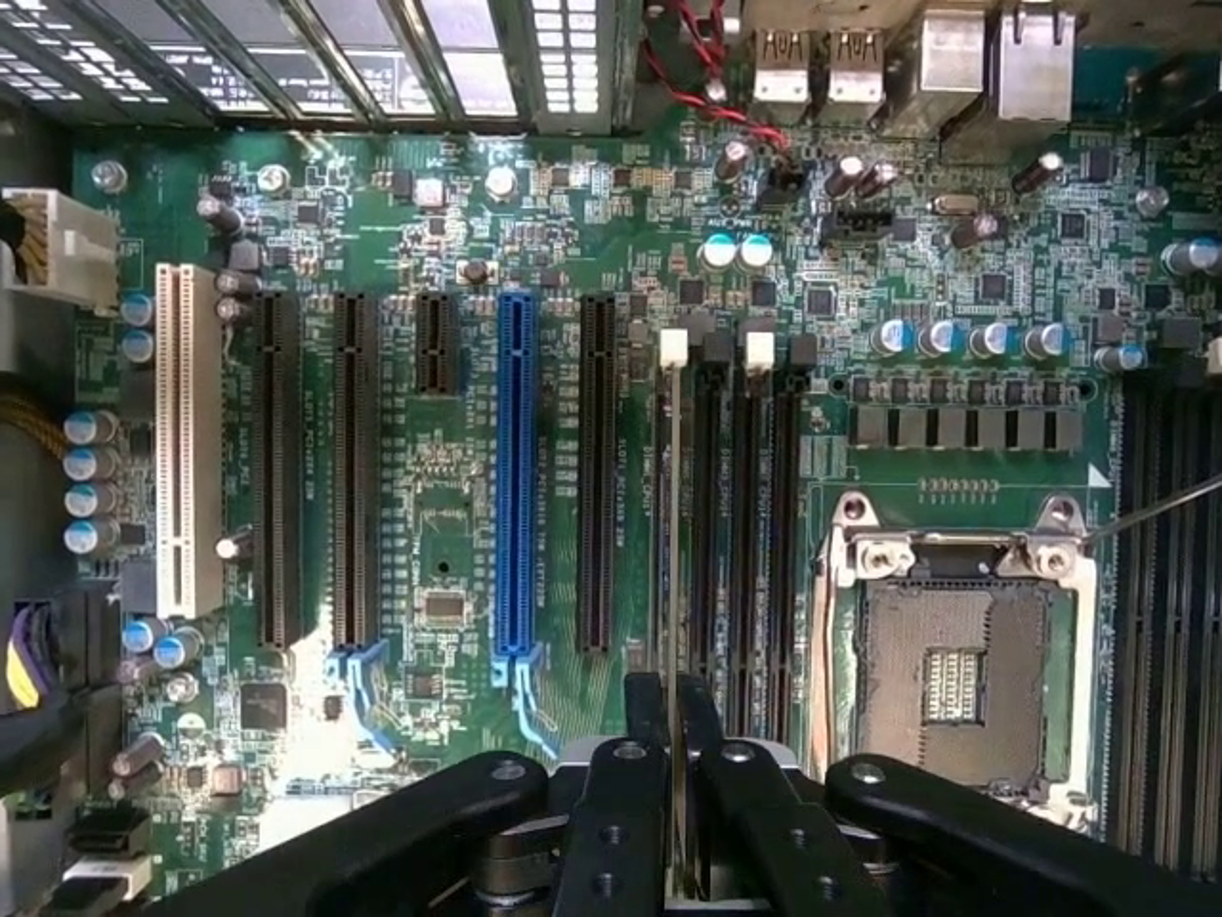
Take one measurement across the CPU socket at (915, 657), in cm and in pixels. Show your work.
Actual size ≈ 7.6 cm
Opposite edges: (812, 656), (1094, 661)
Apparent size = √((1094 - 812)² + (661 - 656)²) = 282 px
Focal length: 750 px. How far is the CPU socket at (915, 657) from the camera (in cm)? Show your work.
Distance from the camera = focal length · actual size / apparent size = 750 · 7.6 / 282 = 20.2 cm
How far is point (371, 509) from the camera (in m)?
0.19
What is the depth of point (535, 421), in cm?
19.3
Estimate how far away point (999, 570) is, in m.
0.20
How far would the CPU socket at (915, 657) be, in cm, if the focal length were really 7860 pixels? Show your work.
Distance from the camera = focal length · actual size / apparent size = 7860 · 7.6 / 282 = 211.8 cm
